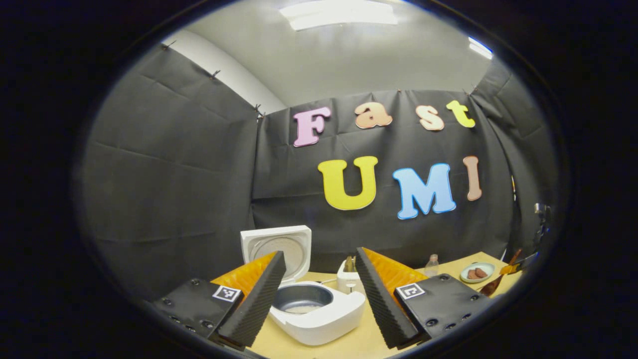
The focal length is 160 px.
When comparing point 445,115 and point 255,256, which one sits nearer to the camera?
point 255,256

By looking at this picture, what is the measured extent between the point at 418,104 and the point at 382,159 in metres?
0.59

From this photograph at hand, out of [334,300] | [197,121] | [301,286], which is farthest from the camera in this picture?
[197,121]

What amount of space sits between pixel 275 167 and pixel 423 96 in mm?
1293

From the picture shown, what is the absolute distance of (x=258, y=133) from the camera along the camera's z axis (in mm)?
1275

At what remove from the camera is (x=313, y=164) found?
3.319 ft

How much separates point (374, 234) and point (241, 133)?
4.028 feet

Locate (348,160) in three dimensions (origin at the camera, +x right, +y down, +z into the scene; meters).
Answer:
(0.173, -0.150, 0.942)

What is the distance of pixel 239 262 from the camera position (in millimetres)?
824

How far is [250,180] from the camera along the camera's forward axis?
1128mm

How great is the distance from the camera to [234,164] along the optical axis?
0.98m

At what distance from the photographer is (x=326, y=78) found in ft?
7.34

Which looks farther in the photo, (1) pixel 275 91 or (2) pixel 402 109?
(1) pixel 275 91

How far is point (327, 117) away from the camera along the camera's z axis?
110.1cm

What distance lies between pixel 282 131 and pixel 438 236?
138.0 centimetres

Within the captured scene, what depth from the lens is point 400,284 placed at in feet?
0.24

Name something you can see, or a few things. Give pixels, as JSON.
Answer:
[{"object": "white rice cooker", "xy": [319, 311]}]

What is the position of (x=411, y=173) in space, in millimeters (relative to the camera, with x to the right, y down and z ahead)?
(524, -55, 795)
